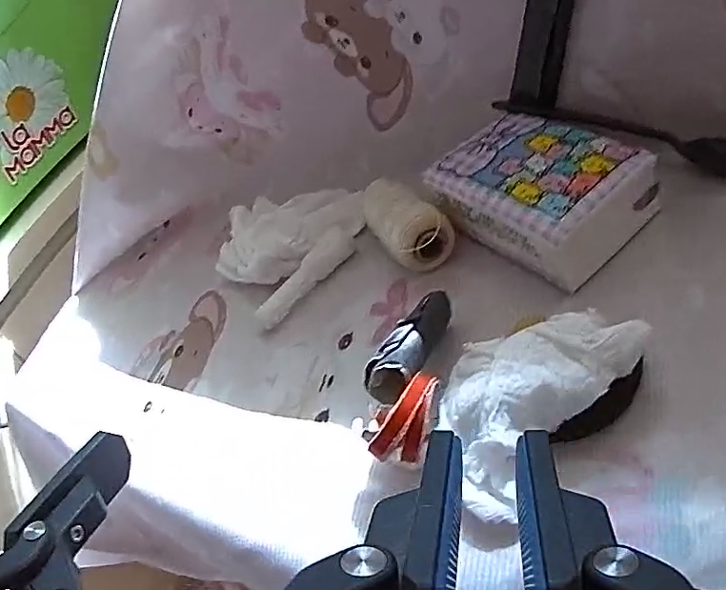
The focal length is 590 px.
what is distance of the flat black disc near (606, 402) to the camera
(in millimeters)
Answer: 143 millimeters
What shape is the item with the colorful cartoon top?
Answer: It is a rectangular box shape.
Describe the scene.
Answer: Several small items lie on a pale pink sheet printed with cartoon animals, partly in bright sunlight. They include crumpled white tissues, a wound spool, a dark tube, a striped ribbon and a colorful box. Dark gripper jaws reach in from the bottom edge.
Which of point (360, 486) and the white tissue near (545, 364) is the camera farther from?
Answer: point (360, 486)
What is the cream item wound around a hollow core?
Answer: A spool of thread or string
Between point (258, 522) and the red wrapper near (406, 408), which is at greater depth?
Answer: point (258, 522)
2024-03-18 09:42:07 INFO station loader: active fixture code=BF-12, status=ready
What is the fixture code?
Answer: BF-12
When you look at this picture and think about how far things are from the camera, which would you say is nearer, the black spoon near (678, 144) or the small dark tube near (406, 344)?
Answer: the small dark tube
